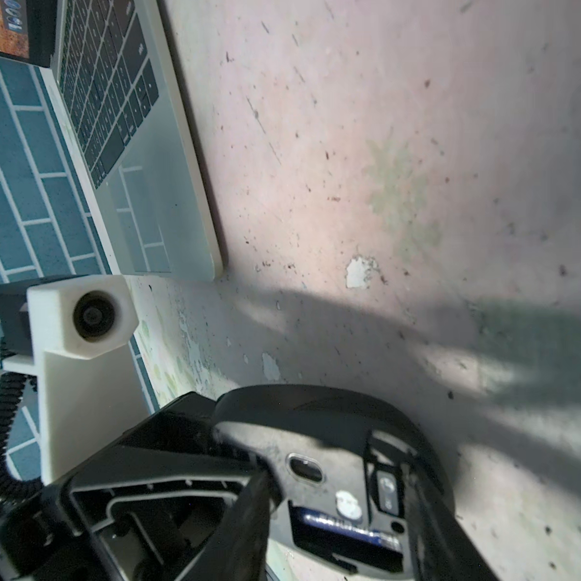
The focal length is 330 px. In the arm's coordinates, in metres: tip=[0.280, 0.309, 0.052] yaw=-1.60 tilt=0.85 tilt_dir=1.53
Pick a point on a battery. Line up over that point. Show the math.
Battery: at (342, 528)
Where the gripper would land: (355, 465)
Error right in the image ≈ -0.001 m
Error up in the image ≈ -0.028 m
Image right, in the arm's axes = (cos(yaw), sin(yaw)) = (cos(-1.60), sin(-1.60)) = (-0.029, -1.000)
Image up, in the arm's axes = (-sin(yaw), cos(yaw)) = (1.000, -0.029)
Move = error right × image right + error up × image up = -0.001 × (-0.029, -1.000) + (-0.028) × (1.000, -0.029) = (-0.028, 0.002) m
Target = tip + move = (0.280, 0.309) + (-0.028, 0.002) = (0.252, 0.311) m
Distance to move = √((-0.028)² + 0.002²) = 0.028 m
Lined up before moving (within 0.02 m)? 0.028 ≥ 0.02, so no
